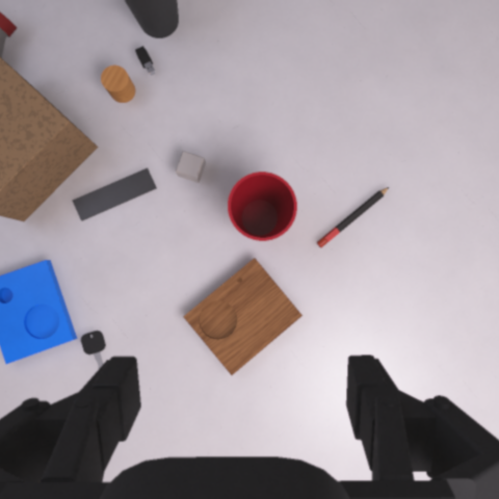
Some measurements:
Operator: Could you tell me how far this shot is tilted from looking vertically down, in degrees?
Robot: 3
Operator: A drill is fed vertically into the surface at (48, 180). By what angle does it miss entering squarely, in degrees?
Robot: 90
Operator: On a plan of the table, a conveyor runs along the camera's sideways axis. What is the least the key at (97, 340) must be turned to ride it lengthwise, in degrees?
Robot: 73
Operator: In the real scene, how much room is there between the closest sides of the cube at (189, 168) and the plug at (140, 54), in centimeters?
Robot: 9.9
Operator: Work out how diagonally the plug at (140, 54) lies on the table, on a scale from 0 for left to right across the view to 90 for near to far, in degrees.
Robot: 62
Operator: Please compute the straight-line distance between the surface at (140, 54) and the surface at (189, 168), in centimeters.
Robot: 14.4
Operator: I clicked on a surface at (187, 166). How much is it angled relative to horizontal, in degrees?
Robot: 0
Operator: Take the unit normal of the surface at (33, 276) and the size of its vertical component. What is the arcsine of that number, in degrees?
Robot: 90
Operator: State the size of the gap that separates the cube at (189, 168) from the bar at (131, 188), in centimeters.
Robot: 2.7
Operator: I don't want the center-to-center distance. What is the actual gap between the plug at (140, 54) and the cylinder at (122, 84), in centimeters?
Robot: 2.0
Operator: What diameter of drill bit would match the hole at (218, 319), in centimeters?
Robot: 4.1
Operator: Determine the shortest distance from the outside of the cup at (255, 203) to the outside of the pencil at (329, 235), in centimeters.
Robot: 4.6
